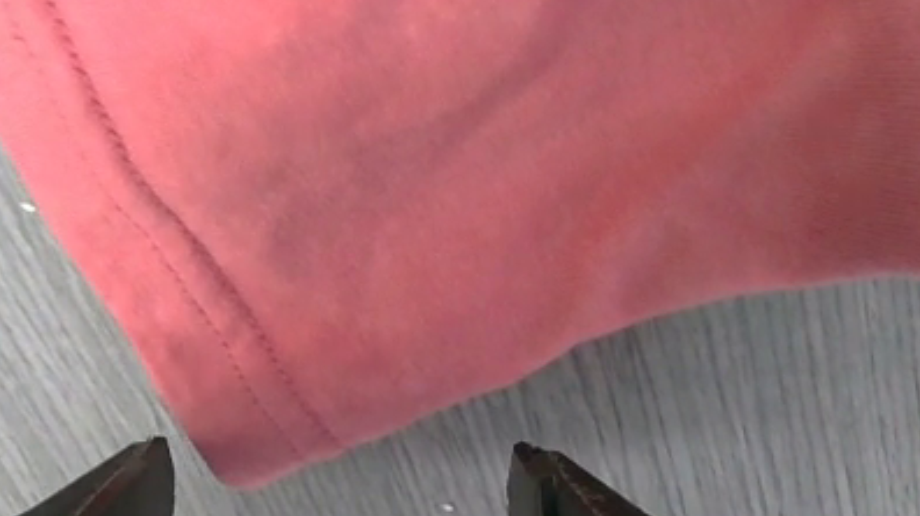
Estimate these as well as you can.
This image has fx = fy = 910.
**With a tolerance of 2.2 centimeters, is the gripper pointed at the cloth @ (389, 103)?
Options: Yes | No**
No

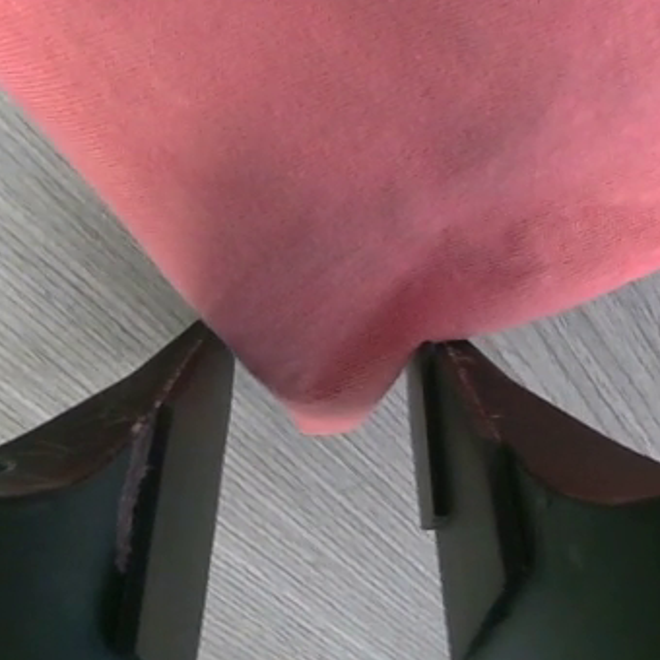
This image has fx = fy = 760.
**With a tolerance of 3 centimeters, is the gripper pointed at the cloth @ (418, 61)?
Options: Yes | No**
No

